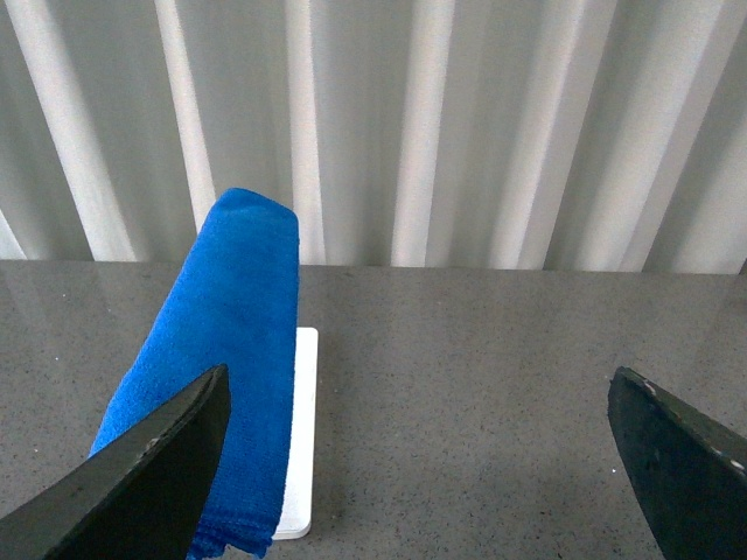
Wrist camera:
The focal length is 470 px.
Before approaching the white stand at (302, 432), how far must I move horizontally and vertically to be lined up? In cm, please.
7.3 cm left and 25.9 cm down.
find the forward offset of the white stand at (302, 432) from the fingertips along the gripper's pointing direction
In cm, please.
22.5 cm.
